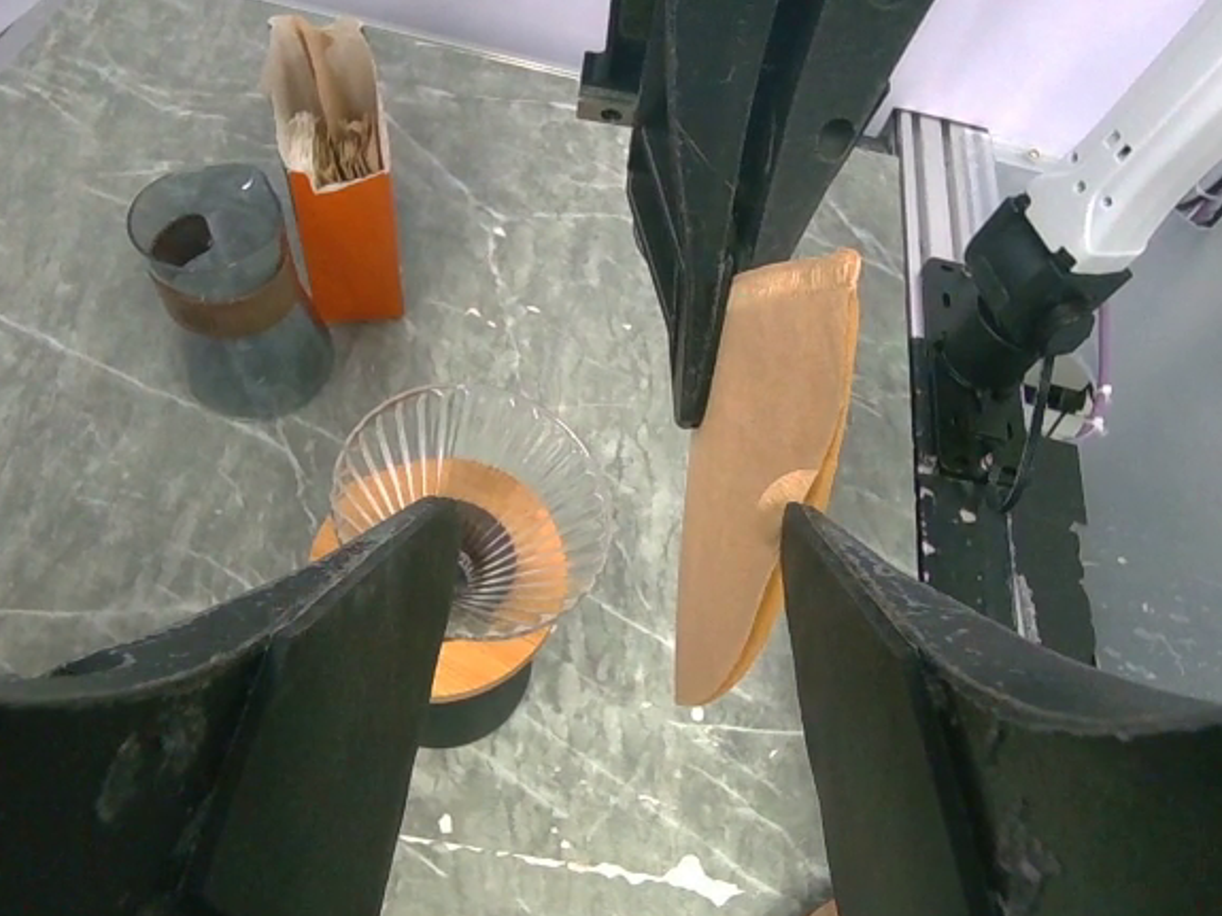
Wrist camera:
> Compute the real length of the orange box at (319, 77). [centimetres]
I make the orange box at (319, 77) about 17.7 cm.
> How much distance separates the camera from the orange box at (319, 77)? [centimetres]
About 47.1 cm from the camera.
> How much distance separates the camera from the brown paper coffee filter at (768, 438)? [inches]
Estimated at 6.5 in.
